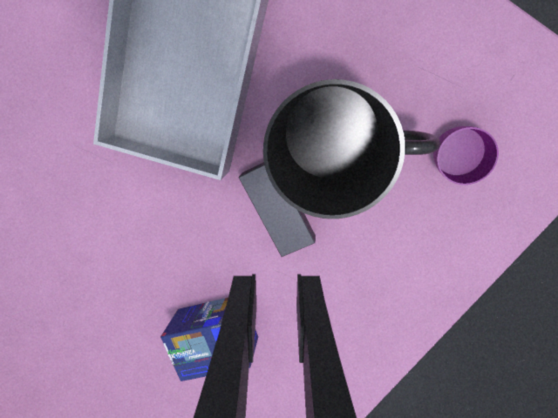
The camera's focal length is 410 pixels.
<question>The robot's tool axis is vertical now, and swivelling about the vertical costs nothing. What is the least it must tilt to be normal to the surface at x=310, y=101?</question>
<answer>0 degrees</answer>
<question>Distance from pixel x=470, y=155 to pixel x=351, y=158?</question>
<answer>10.3 centimeters</answer>
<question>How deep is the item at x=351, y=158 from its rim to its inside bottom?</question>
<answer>9.5 centimeters</answer>
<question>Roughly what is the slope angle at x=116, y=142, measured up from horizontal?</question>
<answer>88 degrees</answer>
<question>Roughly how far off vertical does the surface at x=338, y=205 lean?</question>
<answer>1 degree</answer>
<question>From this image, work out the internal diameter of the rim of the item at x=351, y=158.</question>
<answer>8.9 centimeters</answer>
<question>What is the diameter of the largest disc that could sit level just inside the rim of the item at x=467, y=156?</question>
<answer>4.6 centimeters</answer>
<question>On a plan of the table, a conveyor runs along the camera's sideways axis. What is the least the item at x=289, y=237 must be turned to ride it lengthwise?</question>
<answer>63 degrees</answer>
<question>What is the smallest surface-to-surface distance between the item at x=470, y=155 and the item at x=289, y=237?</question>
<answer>12.5 centimeters</answer>
